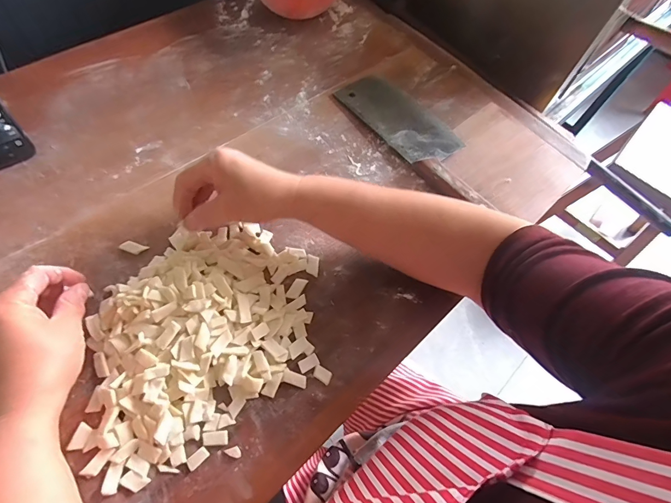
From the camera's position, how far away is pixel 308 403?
330mm

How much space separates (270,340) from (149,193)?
8.72 inches

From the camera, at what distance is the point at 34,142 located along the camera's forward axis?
17.26 inches

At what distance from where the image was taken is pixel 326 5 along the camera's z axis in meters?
0.578

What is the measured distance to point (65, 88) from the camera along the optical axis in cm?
48.7

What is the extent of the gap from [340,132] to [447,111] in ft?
0.541

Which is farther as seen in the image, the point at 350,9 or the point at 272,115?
the point at 350,9

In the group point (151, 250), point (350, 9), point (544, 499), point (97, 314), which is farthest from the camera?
point (350, 9)

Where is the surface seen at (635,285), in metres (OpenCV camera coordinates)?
(0.185, 0.021, 0.229)

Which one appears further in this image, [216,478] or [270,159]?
[270,159]

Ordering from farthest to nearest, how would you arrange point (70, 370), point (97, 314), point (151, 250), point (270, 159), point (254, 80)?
1. point (254, 80)
2. point (270, 159)
3. point (151, 250)
4. point (97, 314)
5. point (70, 370)

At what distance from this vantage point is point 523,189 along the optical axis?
482 mm

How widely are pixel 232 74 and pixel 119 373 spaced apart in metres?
0.420

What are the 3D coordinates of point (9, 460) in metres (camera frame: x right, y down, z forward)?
(-0.208, 0.133, 0.237)

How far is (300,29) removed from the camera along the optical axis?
60.4 cm

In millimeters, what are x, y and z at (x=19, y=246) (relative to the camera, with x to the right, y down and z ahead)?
(-316, -5, 372)

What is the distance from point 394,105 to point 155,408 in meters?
0.469

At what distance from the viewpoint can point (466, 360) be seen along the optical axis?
124.7 centimetres

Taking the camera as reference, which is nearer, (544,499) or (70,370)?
(544,499)

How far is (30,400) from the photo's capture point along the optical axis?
25.8cm

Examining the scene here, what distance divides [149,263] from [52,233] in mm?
112

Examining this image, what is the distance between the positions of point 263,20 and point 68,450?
2.065 ft

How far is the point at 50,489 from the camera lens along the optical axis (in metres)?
0.244
